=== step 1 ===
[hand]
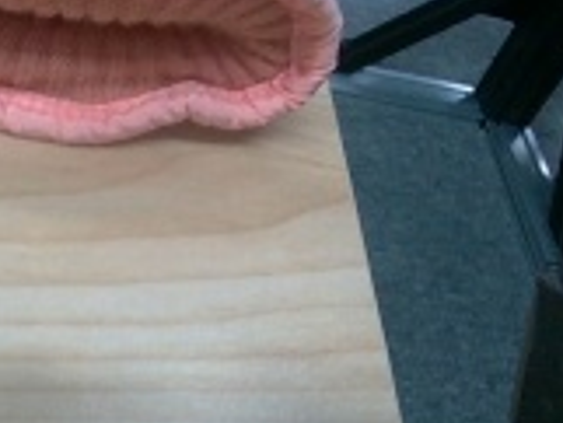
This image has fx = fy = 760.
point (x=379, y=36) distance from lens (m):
1.26
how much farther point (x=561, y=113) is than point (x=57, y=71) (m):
1.24
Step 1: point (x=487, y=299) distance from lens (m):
1.07
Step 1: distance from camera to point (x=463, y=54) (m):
1.50
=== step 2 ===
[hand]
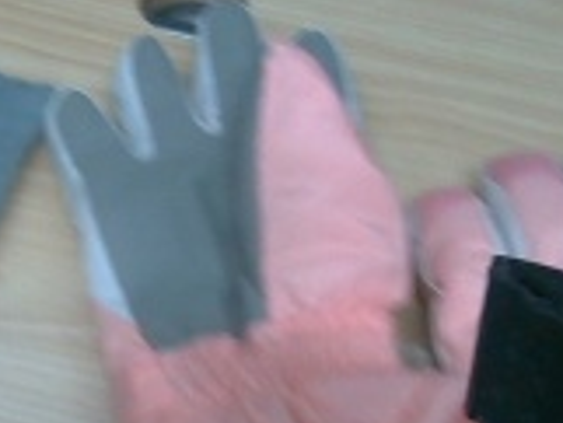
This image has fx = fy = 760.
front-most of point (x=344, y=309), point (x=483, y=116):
point (x=344, y=309)
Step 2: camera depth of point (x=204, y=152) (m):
0.26
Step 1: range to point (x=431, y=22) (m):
1.25
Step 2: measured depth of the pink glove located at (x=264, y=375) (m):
0.19
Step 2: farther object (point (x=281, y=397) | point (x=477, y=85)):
point (x=477, y=85)
